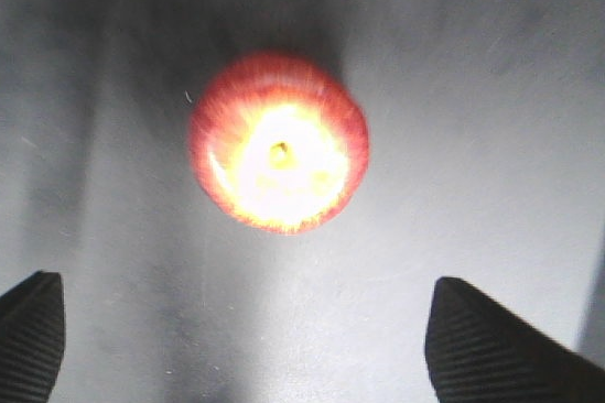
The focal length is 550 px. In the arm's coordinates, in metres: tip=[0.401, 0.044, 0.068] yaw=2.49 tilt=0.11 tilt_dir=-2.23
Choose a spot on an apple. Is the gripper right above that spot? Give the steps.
Apple: pixel (280, 140)
Spot straight below the gripper: (253, 191)
Gap right in the picture ≈ 0.010 m
Gap up in the picture ≈ 0.021 m
Picture right, in the arm's axes = (cos(yaw), sin(yaw)) = (cos(2.49), sin(2.49)) = (-0.795, 0.606)
Picture up, in the arm's axes = (-sin(yaw), cos(yaw)) = (-0.606, -0.795)
Move = gap right × picture right + gap up × picture up = 0.010 × (-0.795, 0.606) + 0.021 × (-0.606, -0.795) = (-0.021, -0.011) m
Goal = tip + move = (0.401, 0.044) + (-0.021, -0.011) = (0.380, 0.033) m
Length of the move = √((-0.021)² + (-0.011)²) = 0.024 m
Lined up (within 0.02 m)? 0.024 ≥ 0.02, so no
